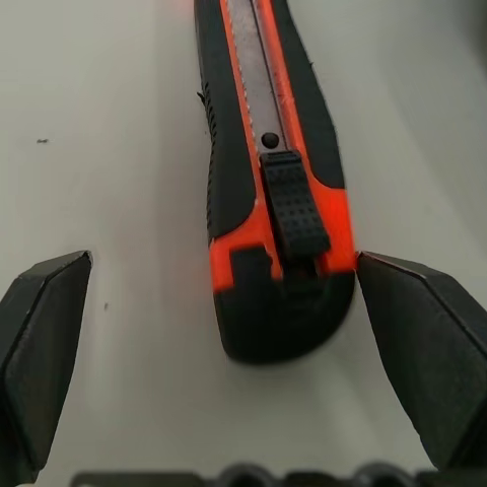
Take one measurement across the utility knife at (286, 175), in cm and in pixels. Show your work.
Real size ≈ 3.5 cm
Endpoints: (208, 183), (341, 171)
Apparent size = √((341 - 208)² + (183 - 171)²) = 134 px
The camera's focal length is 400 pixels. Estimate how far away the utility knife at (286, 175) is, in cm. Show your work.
Depth = focal length · real size / apparent size = 400 · 3.5 / 134 = 10.4 cm
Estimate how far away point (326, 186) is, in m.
0.103
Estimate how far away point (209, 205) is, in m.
0.106
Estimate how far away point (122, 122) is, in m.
0.127
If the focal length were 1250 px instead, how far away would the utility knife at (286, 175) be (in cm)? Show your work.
Depth = focal length · real size / apparent size = 1250 · 3.5 / 134 = 32.6 cm
